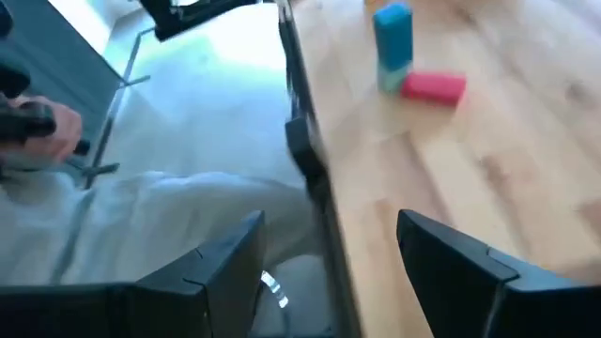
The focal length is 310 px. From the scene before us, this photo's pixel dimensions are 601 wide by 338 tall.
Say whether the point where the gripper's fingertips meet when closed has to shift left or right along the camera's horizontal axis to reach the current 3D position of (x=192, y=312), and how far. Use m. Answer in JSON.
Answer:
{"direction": "left", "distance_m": 0.031}

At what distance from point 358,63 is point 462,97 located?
0.141m

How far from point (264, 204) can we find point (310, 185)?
0.693 feet

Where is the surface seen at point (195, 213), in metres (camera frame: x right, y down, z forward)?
(-0.178, 0.070, 0.490)

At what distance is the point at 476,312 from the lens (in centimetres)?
6.5

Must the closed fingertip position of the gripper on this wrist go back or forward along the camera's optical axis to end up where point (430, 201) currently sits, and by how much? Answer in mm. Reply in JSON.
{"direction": "forward", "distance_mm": 165}

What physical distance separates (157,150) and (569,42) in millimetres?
1971

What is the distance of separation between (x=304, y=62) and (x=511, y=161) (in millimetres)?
292

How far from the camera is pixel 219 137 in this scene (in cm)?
176.0

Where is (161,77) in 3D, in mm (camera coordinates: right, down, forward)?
(-1132, -717, 2359)

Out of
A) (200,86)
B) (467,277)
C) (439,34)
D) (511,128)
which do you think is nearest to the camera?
(467,277)

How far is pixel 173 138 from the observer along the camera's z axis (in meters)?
1.894

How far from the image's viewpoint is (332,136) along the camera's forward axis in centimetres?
35.1

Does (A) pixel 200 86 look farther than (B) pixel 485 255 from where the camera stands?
Yes

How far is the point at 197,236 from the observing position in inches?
18.62

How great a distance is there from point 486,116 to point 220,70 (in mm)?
2101

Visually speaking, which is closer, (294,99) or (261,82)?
(294,99)

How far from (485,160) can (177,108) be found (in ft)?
6.892

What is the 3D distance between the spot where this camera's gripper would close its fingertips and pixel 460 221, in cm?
19.2

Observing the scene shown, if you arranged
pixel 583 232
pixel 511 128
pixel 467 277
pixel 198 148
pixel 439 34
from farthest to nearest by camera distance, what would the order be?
pixel 198 148 > pixel 439 34 > pixel 511 128 > pixel 583 232 > pixel 467 277

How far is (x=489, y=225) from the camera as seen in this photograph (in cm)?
24.8

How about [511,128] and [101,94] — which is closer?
[511,128]

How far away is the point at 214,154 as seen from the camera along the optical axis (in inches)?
66.89

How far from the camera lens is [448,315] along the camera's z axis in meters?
0.075

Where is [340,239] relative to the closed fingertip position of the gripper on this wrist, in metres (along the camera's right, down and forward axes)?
(0.020, 0.046, 0.173)

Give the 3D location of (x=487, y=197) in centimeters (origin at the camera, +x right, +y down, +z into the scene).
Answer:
(15.5, 2.4, 26.0)

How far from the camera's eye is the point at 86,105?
2.048m
